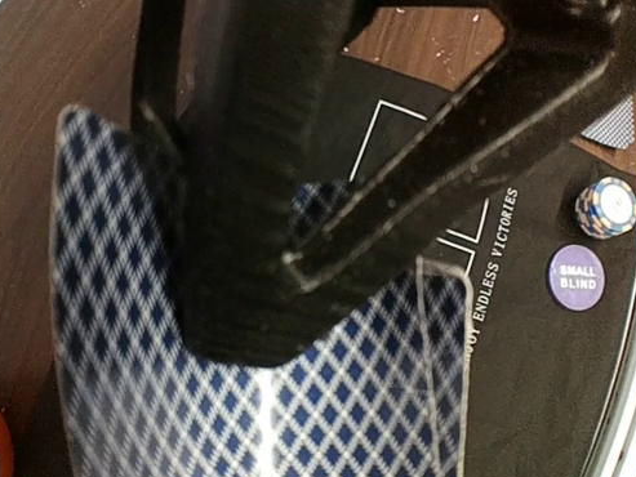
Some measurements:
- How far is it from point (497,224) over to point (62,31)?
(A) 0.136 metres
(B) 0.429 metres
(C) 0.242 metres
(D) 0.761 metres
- (B) 0.429 metres
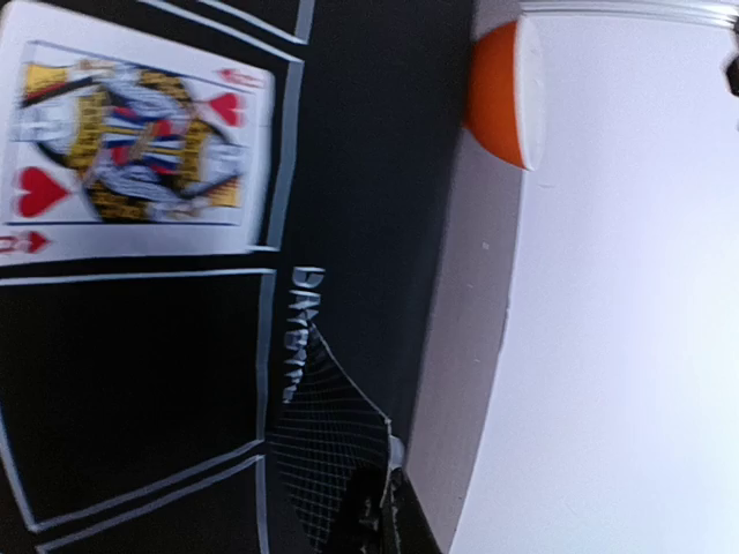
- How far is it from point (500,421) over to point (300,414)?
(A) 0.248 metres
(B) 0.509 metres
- (B) 0.509 metres
